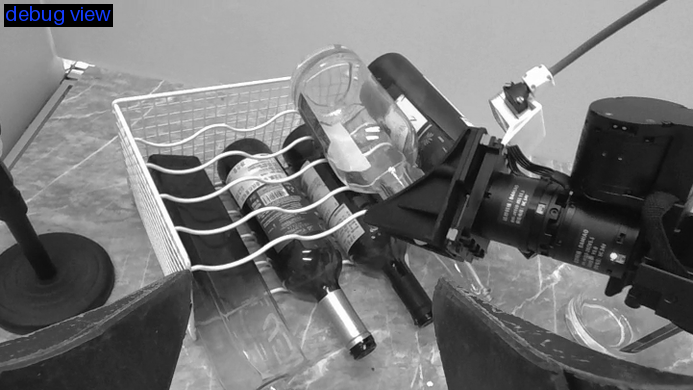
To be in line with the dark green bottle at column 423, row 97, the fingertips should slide 11 cm right.
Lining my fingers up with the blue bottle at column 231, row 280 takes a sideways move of 9 cm left.
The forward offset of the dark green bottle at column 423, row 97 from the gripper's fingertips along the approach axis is 34 cm.
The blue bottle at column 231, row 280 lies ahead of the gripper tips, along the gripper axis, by 13 cm.
